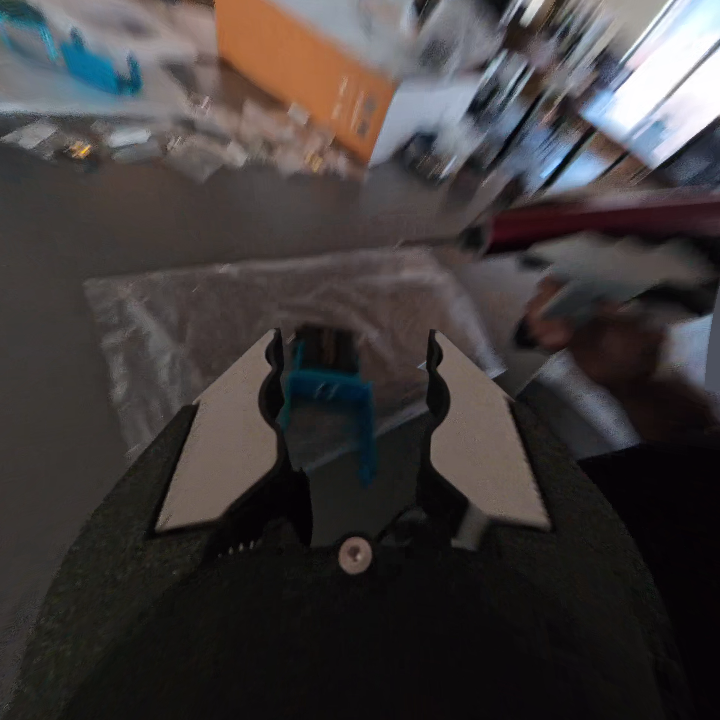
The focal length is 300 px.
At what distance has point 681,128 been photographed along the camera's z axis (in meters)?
3.097

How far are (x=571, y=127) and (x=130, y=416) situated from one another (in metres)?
5.266

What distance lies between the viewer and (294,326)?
0.242 meters

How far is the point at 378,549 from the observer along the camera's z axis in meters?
0.052

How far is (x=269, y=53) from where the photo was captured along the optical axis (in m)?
0.401

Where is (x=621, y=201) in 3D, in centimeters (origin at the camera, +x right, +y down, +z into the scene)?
(12.8, -7.8, 14.9)

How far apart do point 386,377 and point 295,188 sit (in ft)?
0.790

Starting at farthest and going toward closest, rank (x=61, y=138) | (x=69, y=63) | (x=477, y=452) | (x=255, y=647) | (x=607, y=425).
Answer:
(x=607, y=425) > (x=69, y=63) > (x=61, y=138) > (x=477, y=452) > (x=255, y=647)

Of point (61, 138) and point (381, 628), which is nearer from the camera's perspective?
point (381, 628)

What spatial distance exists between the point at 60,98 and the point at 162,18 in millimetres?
294

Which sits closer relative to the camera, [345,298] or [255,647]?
[255,647]

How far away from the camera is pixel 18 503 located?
0.139 m

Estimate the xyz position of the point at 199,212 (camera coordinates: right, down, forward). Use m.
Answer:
(-0.143, -0.131, 0.269)

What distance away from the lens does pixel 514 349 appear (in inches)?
12.86

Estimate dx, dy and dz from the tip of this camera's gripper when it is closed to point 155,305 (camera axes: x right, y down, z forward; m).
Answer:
(-0.142, -0.024, 0.058)

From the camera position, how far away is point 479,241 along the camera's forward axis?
0.475 feet

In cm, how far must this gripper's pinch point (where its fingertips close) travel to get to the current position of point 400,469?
11.3

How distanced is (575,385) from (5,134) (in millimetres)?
689

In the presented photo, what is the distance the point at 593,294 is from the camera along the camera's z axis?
17.1 centimetres

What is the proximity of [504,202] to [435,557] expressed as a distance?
60.7 cm

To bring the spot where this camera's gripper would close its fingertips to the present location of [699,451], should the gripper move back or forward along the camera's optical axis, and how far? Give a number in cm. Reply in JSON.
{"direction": "forward", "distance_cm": 5.8}

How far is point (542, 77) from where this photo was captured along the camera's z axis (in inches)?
72.80

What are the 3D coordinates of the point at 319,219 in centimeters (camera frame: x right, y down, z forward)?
(-4.3, -15.0, 32.2)

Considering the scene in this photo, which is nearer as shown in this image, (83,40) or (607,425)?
(83,40)

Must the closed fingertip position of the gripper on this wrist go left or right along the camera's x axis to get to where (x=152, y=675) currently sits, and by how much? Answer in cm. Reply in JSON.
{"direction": "left", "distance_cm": 2.7}

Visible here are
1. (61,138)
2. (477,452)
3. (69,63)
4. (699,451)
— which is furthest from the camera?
(69,63)

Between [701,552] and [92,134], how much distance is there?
0.539 meters
